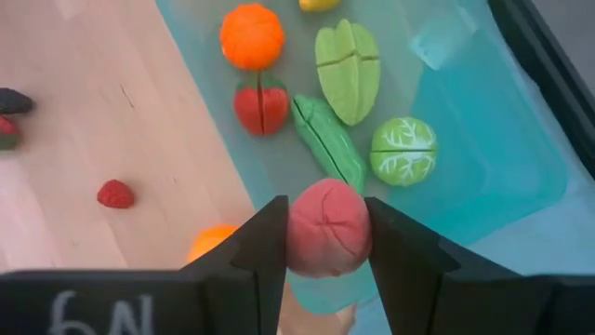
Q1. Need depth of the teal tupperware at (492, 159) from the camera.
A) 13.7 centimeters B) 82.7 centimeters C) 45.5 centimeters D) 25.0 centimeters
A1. D

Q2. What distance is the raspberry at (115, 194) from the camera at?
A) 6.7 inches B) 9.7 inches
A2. B

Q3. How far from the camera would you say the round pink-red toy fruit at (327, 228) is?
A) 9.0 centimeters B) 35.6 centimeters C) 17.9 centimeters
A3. A

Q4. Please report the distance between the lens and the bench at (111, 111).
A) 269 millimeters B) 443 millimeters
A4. A

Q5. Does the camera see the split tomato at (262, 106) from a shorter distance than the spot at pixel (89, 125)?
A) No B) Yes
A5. B

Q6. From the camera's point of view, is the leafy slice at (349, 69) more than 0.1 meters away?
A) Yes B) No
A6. A

